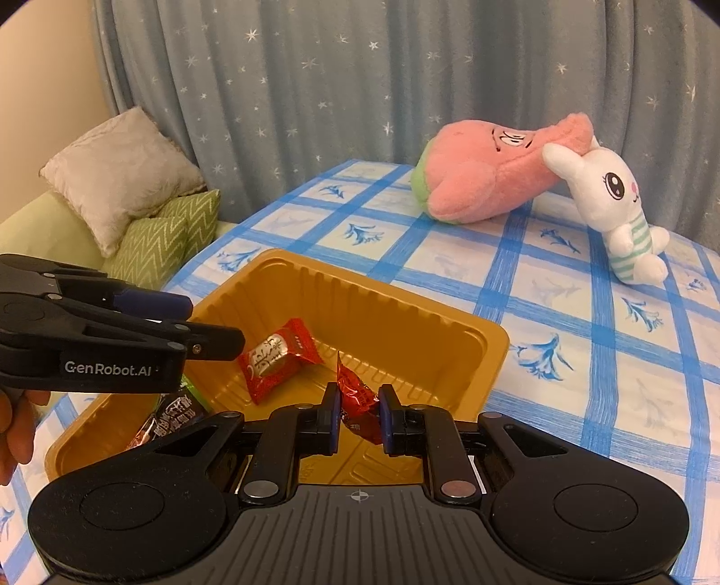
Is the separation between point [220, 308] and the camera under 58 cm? Yes.
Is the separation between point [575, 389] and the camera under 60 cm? Yes.
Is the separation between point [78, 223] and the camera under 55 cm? No.
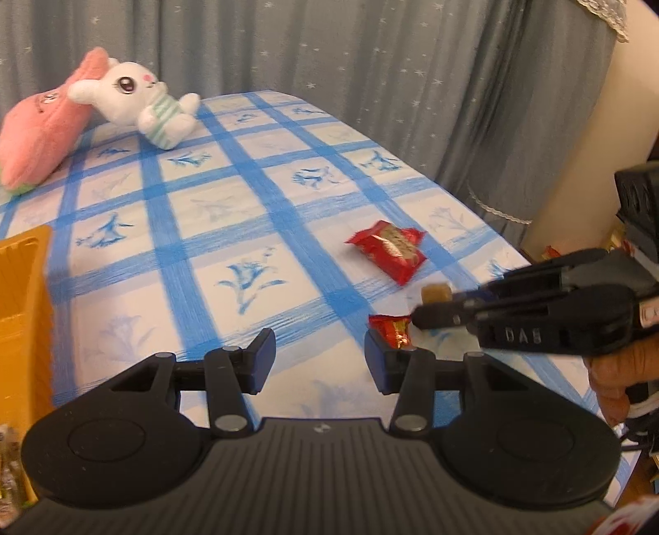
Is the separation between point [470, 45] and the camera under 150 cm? Yes.
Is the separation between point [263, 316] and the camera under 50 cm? Yes.
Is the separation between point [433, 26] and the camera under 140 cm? Yes.
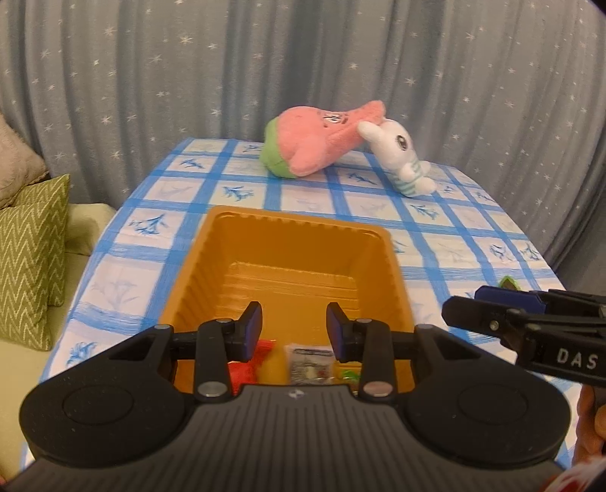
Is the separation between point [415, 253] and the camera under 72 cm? Yes.
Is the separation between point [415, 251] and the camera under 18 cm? No.
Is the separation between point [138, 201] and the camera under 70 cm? Yes.
